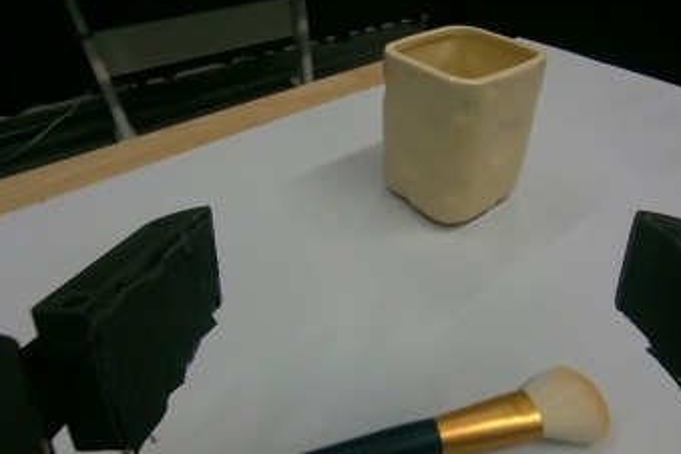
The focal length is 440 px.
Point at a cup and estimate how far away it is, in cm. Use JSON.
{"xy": [467, 101], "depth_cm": 24.5}
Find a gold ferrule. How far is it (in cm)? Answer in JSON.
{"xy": [501, 422], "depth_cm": 19.1}
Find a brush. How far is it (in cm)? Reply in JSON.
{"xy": [553, 408], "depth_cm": 19.2}
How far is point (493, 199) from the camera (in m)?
0.316
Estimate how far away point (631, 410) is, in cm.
21.0
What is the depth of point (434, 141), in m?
0.270
